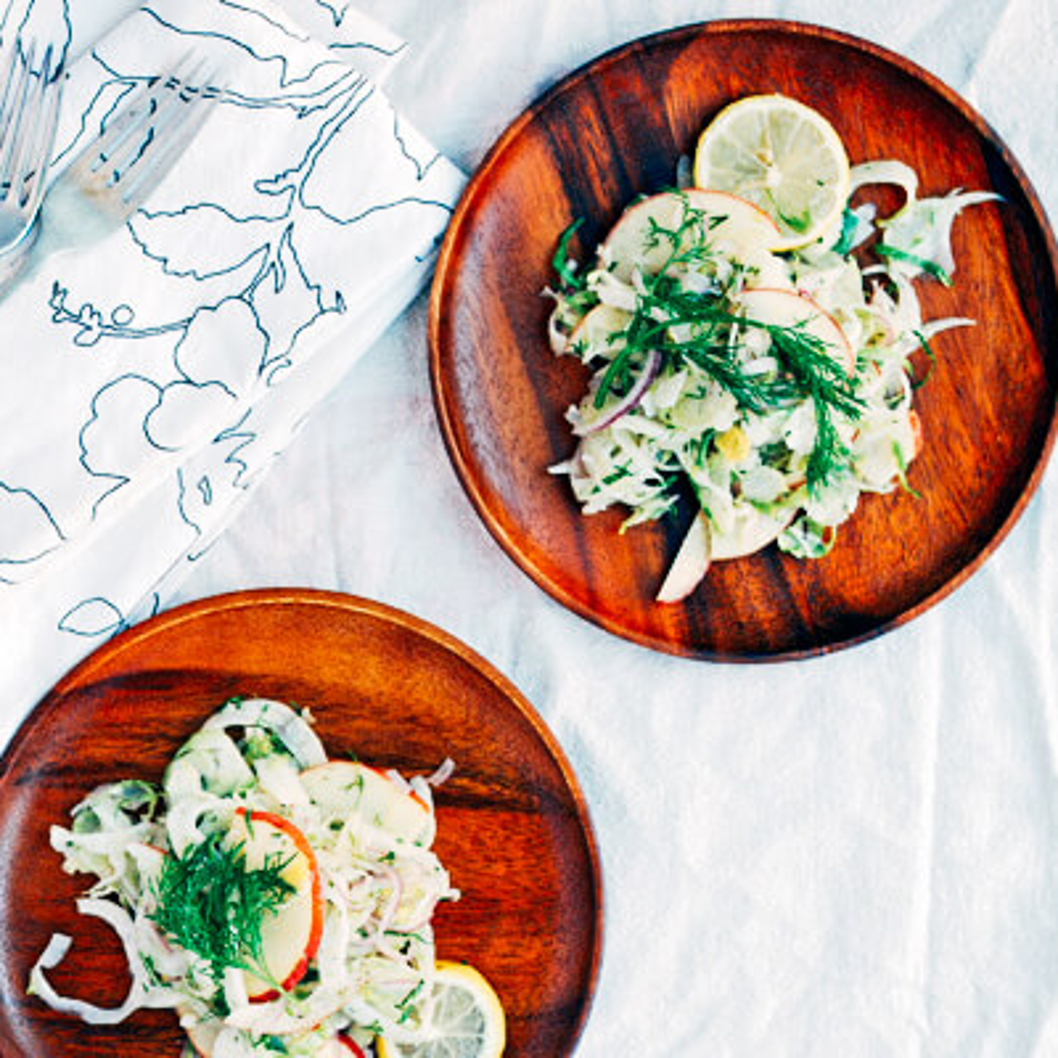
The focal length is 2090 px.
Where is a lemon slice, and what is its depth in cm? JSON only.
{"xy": [776, 165], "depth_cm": 81.5}
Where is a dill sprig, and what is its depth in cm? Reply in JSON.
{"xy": [728, 342], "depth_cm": 79.5}
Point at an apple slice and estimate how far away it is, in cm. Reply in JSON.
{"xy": [294, 911], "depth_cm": 77.5}
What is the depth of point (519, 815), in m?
0.825
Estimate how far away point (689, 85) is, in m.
0.821
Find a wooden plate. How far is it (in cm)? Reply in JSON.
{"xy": [636, 160], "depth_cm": 82.2}
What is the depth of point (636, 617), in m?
0.827
